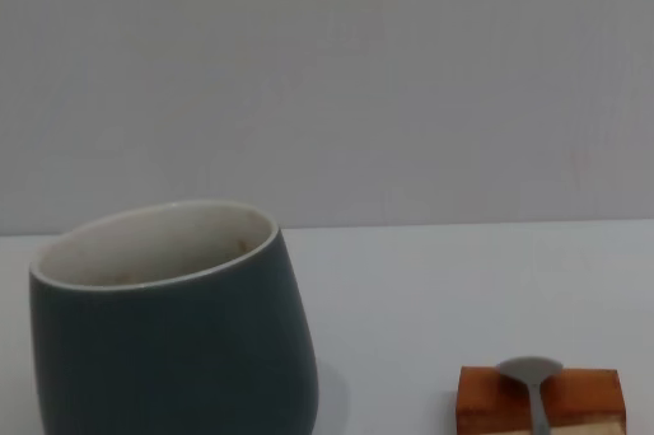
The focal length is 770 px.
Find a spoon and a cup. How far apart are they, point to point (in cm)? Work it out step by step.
Spoon: pixel (541, 416), depth: about 26.5 cm
Cup: pixel (171, 378), depth: about 23.7 cm
Gap across the image: about 12.0 cm
Depth gap = 26.5 - 23.7 = 2.8 cm
Straight-line distance = sqrt(gap across the image^2 + depth gap^2) = sqrt(12.0^2 + 2.8^2) = 12.3 cm
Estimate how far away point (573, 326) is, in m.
0.37
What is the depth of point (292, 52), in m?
0.47
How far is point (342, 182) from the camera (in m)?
0.50
